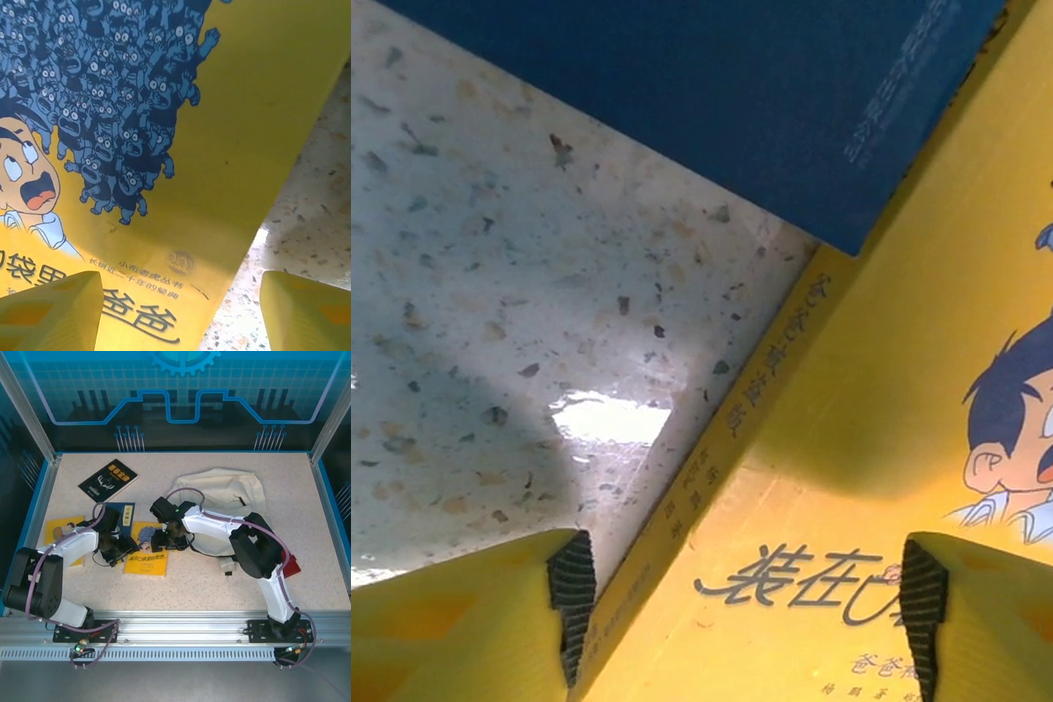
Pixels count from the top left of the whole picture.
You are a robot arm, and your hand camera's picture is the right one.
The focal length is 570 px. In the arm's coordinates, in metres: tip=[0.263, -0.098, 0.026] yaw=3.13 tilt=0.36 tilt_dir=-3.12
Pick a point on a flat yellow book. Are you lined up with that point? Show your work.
Flat yellow book: at (882, 439)
Going straight down, the gripper lands at: (732, 537)
Error right in the image ≈ 0.027 m
Error up in the image ≈ 0.014 m
Image right, in the arm's axes = (cos(yaw), sin(yaw)) = (cos(3.13), sin(3.13)) = (-1.000, 0.012)
Image up, in the arm's axes = (-sin(yaw), cos(yaw)) = (-0.012, -1.000)
Move = error right × image right + error up × image up = 0.027 × (-1.000, 0.012) + 0.014 × (-0.012, -1.000) = (-0.027, -0.014) m
Target = tip + move = (0.263, -0.098) + (-0.027, -0.014) = (0.236, -0.112) m
Length of the move = √((-0.027)² + (-0.014)²) = 0.030 m
Lined up (within 0.02 m)? 0.030 ≥ 0.02, so no
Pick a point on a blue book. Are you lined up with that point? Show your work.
Blue book: at (705, 87)
Going straight down, the gripper lands at: (732, 537)
Error right in the image ≈ -0.001 m
Error up in the image ≈ 0.070 m
Image right, in the arm's axes = (cos(yaw), sin(yaw)) = (cos(3.13), sin(3.13)) = (-1.000, 0.012)
Image up, in the arm's axes = (-sin(yaw), cos(yaw)) = (-0.012, -1.000)
Move = error right × image right + error up × image up = -0.001 × (-1.000, 0.012) + 0.070 × (-0.012, -1.000) = (0.000, -0.070) m
Target = tip + move = (0.263, -0.098) + (0.000, -0.070) = (0.263, -0.168) m
Length of the move = √(0.000² + (-0.070)²) = 0.070 m
Lined up (within 0.02 m)? 0.070 ≥ 0.02, so no
